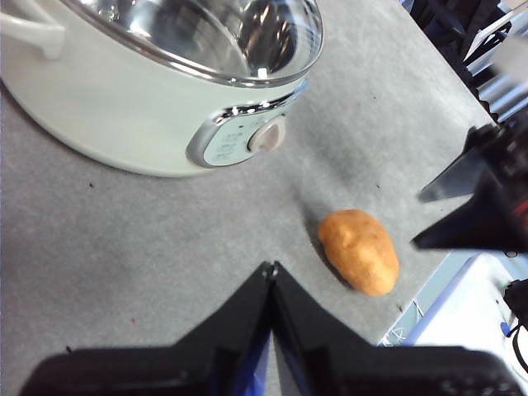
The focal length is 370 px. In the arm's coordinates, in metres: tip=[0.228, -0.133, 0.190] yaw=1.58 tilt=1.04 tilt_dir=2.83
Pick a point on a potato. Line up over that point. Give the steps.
Potato: pixel (360, 252)
Spot straight below the gripper: (145, 378)
Gap right in the image: about 0.174 m
Gap up in the image: about 0.116 m
Image right, in the arm's axes = (cos(yaw), sin(yaw)) = (cos(1.58), sin(1.58)) = (-0.009, 1.000)
Image up, in the arm's axes = (-sin(yaw), cos(yaw)) = (-1.000, -0.009)
Move = gap right * image right + gap up * image up = 0.174 * (-0.009, 1.000) + 0.116 * (-1.000, -0.009) = (-0.118, 0.173) m
Target = tip + move = (0.228, -0.133) + (-0.118, 0.173) = (0.110, 0.040) m
Distance to move = sqrt((-0.118)^2 + 0.173^2) = 0.209 m
Already lined up (within 0.02 m)? 0.209 >= 0.02, so no
